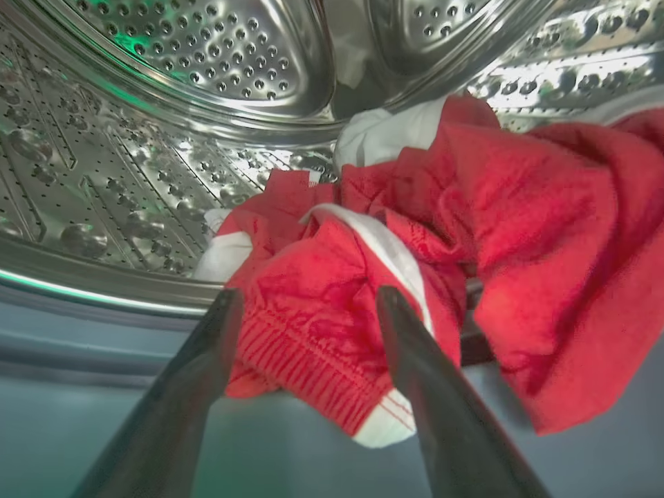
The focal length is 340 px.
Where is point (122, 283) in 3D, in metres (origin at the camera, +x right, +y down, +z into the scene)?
(-0.099, 0.016, 0.151)

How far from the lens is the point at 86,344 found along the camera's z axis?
134 millimetres

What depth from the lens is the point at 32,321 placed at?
12.5 centimetres

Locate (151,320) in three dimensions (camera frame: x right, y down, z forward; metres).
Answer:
(-0.085, 0.034, 0.152)

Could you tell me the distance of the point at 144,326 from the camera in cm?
15.1

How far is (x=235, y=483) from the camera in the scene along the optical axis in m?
0.124

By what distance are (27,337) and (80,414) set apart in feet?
0.122

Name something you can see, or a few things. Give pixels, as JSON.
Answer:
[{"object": "red clothes", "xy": [510, 229]}]

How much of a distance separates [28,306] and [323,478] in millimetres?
138

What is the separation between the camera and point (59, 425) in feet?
0.372

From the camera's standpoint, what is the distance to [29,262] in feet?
0.433

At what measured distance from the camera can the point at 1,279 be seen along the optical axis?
0.123m

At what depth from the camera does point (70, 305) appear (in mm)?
138
